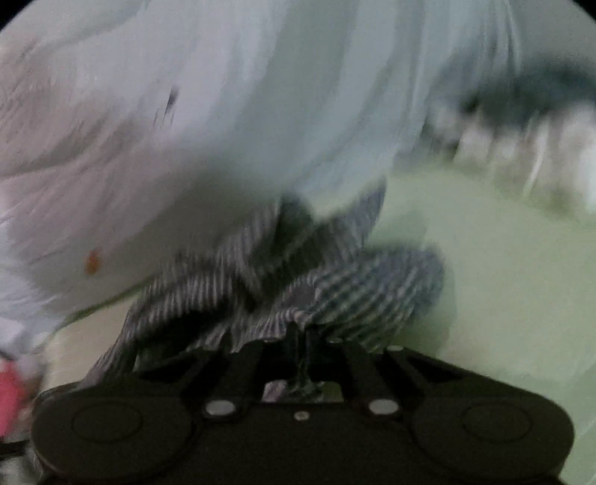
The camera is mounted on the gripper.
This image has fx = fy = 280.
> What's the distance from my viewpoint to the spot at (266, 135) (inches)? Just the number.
14.3
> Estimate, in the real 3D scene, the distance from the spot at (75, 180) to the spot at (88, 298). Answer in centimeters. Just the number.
26.1
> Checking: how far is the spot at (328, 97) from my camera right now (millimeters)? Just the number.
356
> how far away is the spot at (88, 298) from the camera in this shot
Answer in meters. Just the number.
0.437
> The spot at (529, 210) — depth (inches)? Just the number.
10.4
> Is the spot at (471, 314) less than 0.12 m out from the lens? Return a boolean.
false
